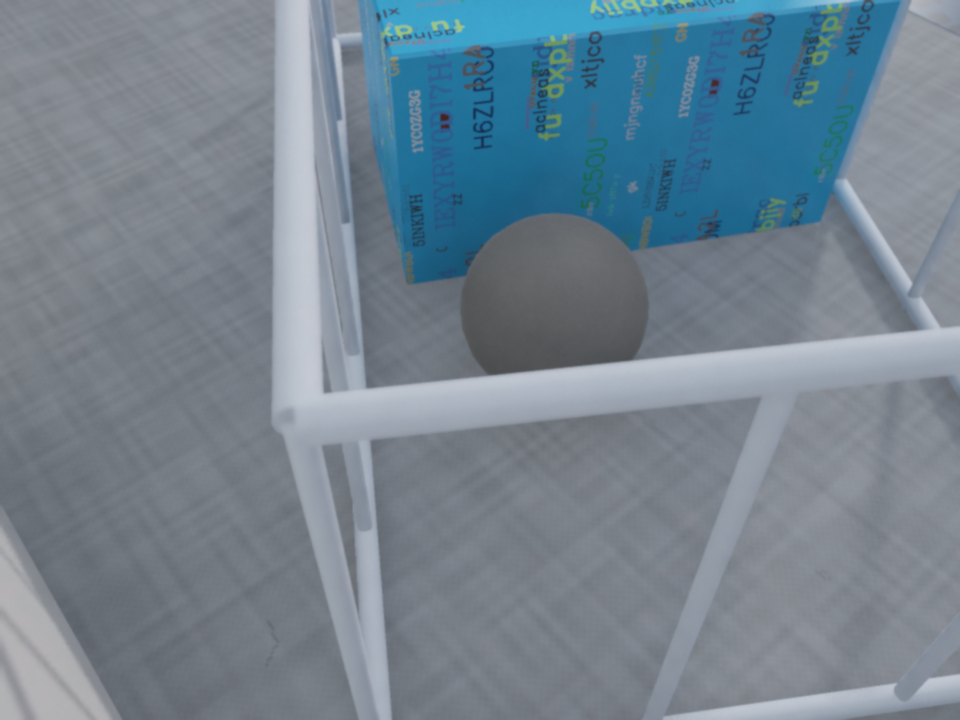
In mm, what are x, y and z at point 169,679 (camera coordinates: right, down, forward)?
(-59, 61, 177)

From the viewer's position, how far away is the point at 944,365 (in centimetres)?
9.0

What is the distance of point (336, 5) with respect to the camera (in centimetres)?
34.4

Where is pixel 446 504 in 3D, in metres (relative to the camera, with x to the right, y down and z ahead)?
(-0.007, 0.032, 0.203)

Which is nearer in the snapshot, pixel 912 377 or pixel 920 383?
pixel 912 377

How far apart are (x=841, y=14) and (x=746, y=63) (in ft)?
0.076

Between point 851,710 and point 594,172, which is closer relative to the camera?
point 851,710

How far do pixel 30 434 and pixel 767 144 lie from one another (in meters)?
0.193

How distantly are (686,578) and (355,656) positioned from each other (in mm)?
91

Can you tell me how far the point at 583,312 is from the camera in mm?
191

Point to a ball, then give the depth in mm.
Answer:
[553, 298], 191 mm

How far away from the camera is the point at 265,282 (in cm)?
24.8

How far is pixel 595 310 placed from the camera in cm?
19.2

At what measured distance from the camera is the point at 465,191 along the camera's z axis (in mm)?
227

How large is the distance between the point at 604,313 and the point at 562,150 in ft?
0.170

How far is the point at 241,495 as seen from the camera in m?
0.204

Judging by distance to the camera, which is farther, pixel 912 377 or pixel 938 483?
pixel 938 483

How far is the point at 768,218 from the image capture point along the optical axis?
25.8 centimetres
